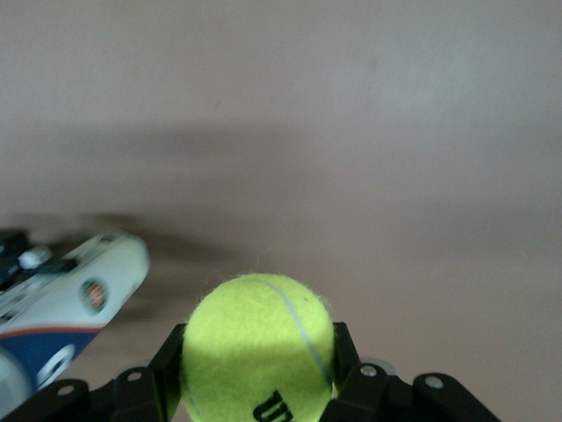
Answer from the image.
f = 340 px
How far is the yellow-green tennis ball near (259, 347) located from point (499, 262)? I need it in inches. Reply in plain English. From the yellow-green tennis ball near (259, 347) to point (499, 262) it is 14.5 inches.
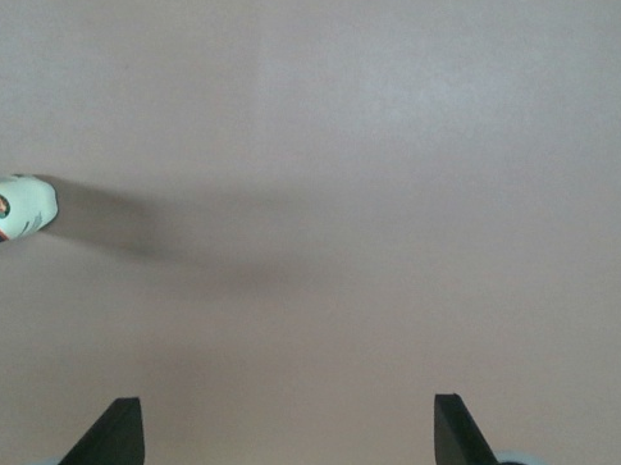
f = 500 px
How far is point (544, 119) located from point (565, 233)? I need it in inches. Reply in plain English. From point (544, 119) to point (565, 233) it is 5.6 inches.
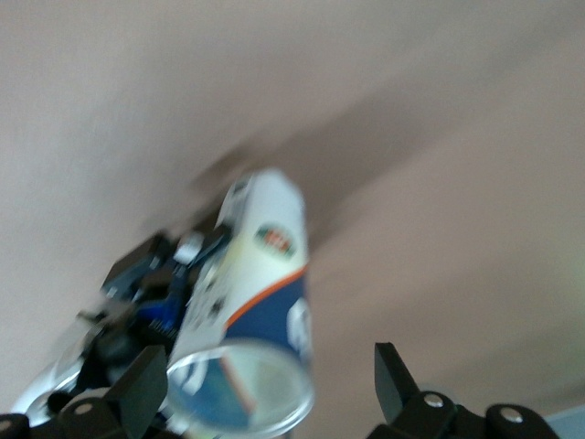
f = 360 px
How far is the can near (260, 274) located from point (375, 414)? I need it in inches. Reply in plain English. From the can near (260, 274) to point (375, 414) it is 20.1 inches.
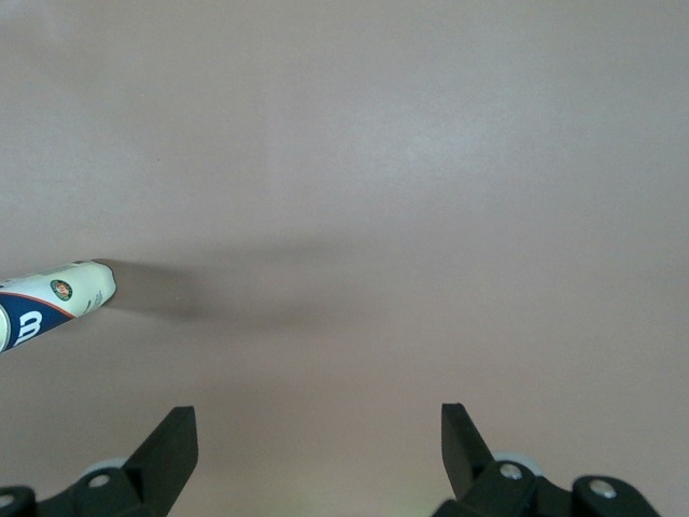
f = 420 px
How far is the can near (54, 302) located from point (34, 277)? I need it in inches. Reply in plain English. From the can near (54, 302) to point (34, 277) it is 1.8 inches.
